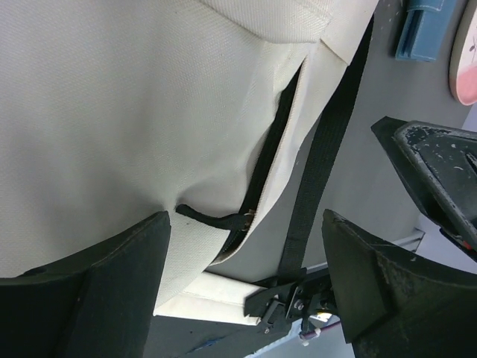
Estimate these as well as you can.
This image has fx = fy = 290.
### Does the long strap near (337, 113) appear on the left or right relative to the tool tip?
Right

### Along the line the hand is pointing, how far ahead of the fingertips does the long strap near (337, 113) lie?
5.9 inches

